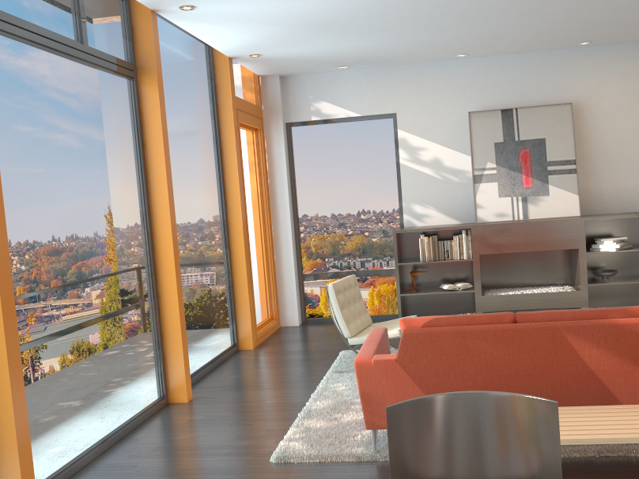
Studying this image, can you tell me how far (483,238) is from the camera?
7899 millimetres

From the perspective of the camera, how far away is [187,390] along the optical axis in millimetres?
5766

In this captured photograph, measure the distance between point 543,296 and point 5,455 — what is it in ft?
19.4

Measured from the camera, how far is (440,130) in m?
8.57

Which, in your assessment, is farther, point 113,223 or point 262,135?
point 262,135

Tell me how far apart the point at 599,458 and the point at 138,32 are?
4.50 metres

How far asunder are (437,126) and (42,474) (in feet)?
19.9

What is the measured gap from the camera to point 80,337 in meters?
4.59

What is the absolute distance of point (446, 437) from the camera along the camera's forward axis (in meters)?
2.03

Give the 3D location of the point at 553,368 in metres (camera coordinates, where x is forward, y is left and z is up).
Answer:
(3.84, -1.30, -0.72)

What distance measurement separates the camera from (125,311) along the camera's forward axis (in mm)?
5231

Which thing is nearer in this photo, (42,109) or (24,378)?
(24,378)

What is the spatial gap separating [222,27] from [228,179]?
1.81m

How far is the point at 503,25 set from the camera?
22.6 feet

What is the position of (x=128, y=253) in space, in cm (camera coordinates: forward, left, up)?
(535, 143, -11)

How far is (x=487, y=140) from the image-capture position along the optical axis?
828cm

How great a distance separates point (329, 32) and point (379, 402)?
3.96m

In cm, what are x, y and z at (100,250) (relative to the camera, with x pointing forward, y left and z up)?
(494, 151, -8)

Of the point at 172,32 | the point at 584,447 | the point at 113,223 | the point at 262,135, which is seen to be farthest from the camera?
the point at 262,135

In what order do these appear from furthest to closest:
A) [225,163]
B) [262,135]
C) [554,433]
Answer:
[262,135], [225,163], [554,433]

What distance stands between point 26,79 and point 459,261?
16.9ft

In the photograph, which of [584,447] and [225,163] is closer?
[584,447]

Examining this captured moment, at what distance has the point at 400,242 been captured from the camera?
8.60 metres
